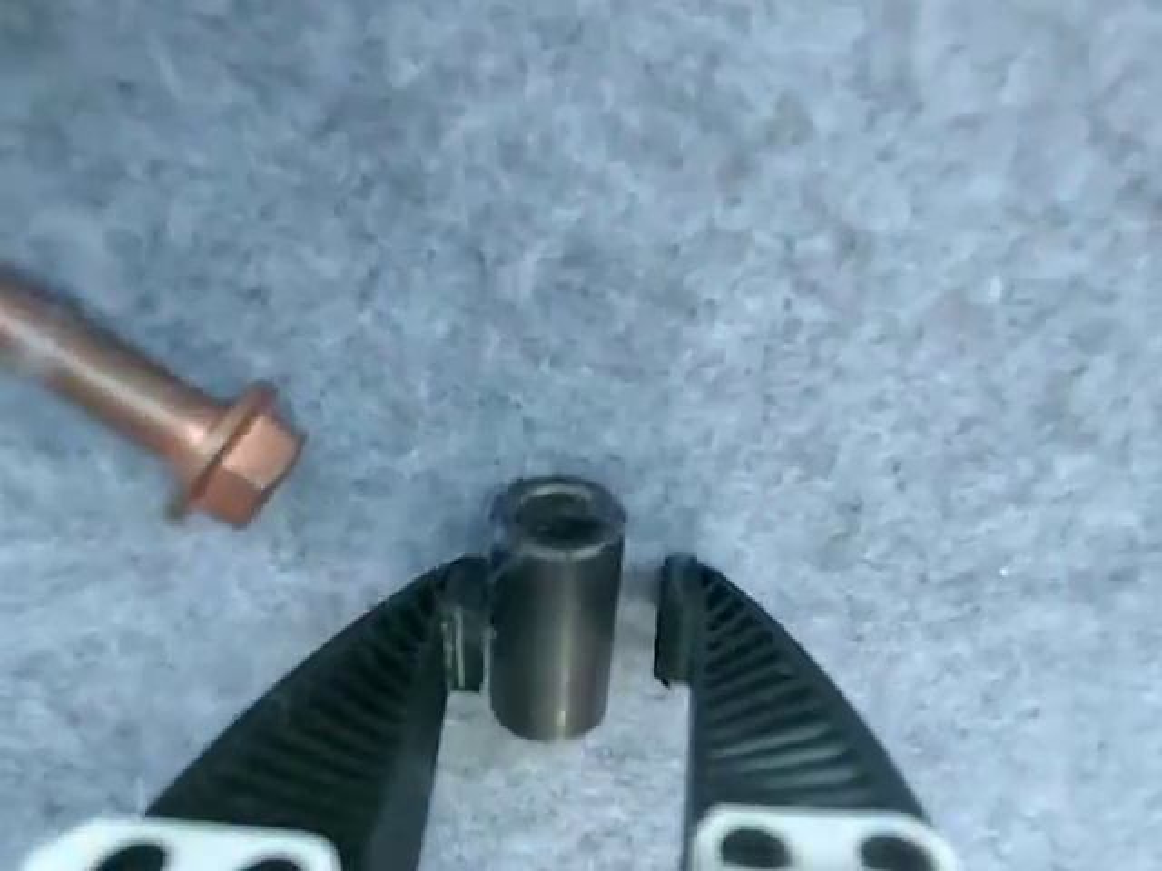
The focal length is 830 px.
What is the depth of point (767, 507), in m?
0.117
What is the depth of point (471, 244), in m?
0.098
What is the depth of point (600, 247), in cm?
9.8
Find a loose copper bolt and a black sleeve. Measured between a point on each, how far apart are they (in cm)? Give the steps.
Loose copper bolt: at (173, 421), depth ≈ 9.9 cm
Black sleeve: at (554, 634), depth ≈ 10.6 cm
Offset in the image plane ≈ 5.3 cm
Depth offset = 10.6 − 9.9 = 0.7 cm
Total distance = √(offset in the image plane² + depth offset²) = √(5.3² + 0.7²) = 5.3 cm
